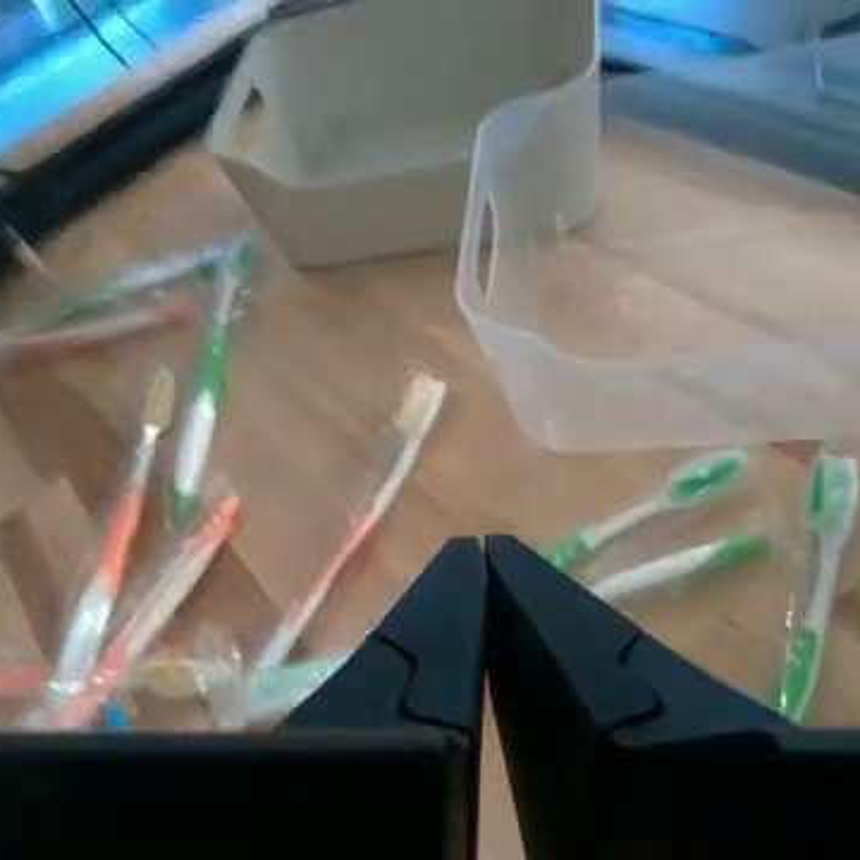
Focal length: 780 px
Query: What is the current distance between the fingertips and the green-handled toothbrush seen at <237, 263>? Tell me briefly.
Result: The fingertips are 37.8 cm from the green-handled toothbrush seen at <237, 263>.
